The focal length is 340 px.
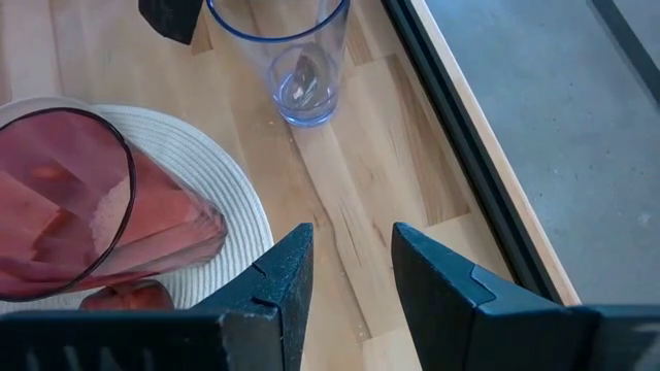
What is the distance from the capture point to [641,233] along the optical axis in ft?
3.606

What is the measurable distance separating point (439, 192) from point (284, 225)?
14.7 centimetres

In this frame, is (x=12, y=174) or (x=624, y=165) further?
(x=624, y=165)

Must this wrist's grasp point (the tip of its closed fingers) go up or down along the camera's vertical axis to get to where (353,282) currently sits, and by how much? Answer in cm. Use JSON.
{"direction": "down", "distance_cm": 6.6}

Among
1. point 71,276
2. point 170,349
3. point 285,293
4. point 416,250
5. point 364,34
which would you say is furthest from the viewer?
point 364,34

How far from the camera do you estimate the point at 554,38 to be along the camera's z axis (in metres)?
1.280

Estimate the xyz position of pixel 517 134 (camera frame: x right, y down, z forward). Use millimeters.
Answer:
(662, -189, 1202)

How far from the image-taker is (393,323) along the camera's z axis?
0.912ft

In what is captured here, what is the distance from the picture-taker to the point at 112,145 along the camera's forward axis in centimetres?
17.5

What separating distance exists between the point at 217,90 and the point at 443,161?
240mm

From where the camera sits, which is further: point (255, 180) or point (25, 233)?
point (255, 180)

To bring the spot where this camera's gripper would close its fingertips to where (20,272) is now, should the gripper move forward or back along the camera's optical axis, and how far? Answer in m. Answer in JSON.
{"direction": "forward", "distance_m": 0.047}

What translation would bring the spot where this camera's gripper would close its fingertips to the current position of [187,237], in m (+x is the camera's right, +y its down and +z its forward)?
(-0.108, 0.015, 0.105)

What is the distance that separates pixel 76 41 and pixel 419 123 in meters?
0.390

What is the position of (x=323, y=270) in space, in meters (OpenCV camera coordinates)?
(-0.012, 0.075, 0.292)

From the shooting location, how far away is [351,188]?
309 millimetres

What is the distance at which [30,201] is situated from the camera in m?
0.184

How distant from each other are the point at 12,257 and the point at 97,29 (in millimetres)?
316

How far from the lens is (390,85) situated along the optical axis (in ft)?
1.092

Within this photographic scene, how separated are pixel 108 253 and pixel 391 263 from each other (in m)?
0.212

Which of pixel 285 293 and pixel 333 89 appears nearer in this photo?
pixel 285 293

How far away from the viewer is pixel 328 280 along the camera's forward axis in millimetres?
290

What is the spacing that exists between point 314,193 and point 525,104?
1.210 metres

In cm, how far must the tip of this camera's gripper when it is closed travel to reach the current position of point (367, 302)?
19.3

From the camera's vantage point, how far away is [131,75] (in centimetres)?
35.2

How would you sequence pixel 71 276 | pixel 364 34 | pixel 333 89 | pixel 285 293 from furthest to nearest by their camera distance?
1. pixel 364 34
2. pixel 333 89
3. pixel 71 276
4. pixel 285 293

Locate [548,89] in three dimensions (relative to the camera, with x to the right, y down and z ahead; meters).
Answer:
(0.799, -0.366, 1.235)
